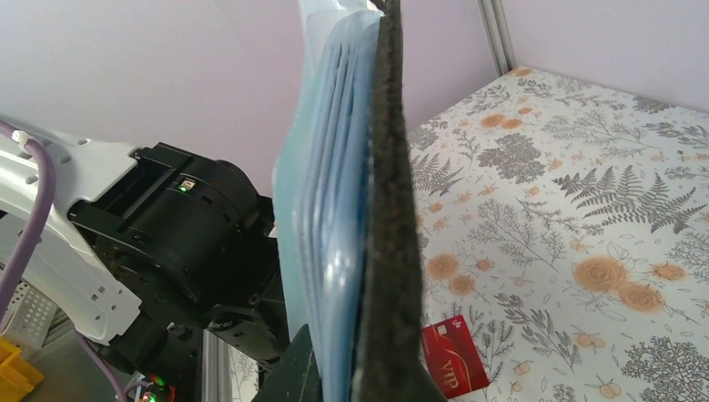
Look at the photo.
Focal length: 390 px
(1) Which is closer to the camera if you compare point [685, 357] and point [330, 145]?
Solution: Point [330, 145]
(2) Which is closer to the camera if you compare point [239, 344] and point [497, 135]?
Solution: Point [239, 344]
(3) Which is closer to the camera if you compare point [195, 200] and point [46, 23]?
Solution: Point [195, 200]
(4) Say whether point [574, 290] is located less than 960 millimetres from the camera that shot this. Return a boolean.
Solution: True
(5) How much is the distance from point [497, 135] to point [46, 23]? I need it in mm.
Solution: Approximately 727 millimetres
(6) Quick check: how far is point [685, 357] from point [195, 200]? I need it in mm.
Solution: Approximately 394 millimetres
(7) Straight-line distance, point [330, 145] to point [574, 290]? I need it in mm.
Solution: Approximately 413 millimetres
